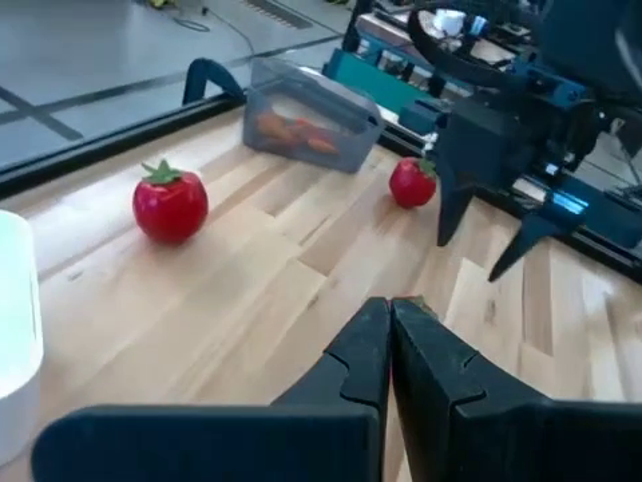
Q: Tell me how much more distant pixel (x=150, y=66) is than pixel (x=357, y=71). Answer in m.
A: Relative to pixel (x=357, y=71), pixel (x=150, y=66) is further back by 1.03 m.
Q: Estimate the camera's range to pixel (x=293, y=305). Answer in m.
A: Pixel (x=293, y=305) sits 0.41 m from the camera.
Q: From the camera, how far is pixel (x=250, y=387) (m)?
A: In this image, the depth of pixel (x=250, y=387) is roughly 0.34 m.
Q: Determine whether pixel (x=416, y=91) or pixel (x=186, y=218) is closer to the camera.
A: Comparing how far pixel (x=416, y=91) and pixel (x=186, y=218) are from the camera, the nearer is pixel (x=186, y=218).
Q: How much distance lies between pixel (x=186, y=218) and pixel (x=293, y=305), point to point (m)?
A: From pixel (x=186, y=218) to pixel (x=293, y=305) it is 0.13 m.
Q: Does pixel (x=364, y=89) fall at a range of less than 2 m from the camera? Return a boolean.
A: true
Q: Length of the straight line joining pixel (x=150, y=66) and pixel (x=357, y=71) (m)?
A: The 3D distance between pixel (x=150, y=66) and pixel (x=357, y=71) comes to 1.62 m.
